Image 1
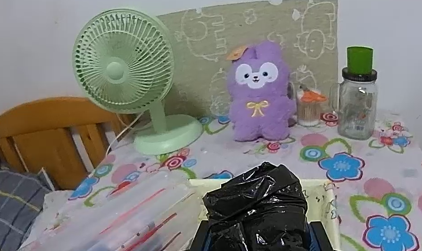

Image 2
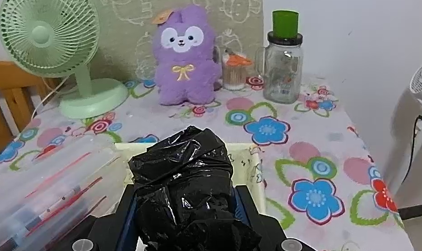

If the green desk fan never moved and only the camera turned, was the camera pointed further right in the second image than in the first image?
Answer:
yes
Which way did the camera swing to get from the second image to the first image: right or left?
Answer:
left
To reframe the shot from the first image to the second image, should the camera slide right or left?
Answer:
right
